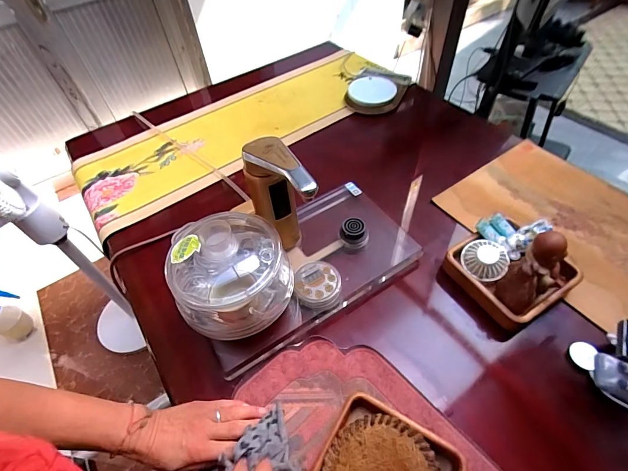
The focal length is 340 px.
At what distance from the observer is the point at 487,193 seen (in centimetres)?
63.1

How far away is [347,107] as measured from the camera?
0.90 meters

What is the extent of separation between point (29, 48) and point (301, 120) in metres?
1.40

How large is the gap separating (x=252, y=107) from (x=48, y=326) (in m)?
1.26

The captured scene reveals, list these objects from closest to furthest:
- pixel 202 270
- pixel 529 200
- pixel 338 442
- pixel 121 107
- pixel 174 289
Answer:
pixel 338 442 → pixel 174 289 → pixel 202 270 → pixel 529 200 → pixel 121 107

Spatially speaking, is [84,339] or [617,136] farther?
[617,136]

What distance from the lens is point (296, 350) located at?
0.50 m

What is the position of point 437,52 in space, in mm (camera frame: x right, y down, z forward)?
(594, -879, 1633)

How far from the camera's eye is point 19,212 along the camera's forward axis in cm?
83.3

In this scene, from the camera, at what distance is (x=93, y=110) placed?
71.16 inches

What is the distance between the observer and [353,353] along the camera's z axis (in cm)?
48.7

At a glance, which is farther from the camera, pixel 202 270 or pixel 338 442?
pixel 202 270

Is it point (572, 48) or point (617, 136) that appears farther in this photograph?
point (617, 136)

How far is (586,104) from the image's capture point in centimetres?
212.3

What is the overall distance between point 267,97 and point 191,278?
69.3 cm

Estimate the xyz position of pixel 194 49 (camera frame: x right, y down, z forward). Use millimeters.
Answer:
(-717, -1111, 2025)

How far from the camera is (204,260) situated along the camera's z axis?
46.8 cm

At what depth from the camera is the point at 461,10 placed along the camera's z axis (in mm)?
1452

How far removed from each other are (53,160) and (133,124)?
1.35m

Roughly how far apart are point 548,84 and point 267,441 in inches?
52.72

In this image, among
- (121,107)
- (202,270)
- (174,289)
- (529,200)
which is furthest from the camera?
(121,107)

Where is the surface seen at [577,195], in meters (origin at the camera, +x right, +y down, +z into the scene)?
(0.498, -0.075, 0.642)

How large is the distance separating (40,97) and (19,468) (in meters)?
1.99
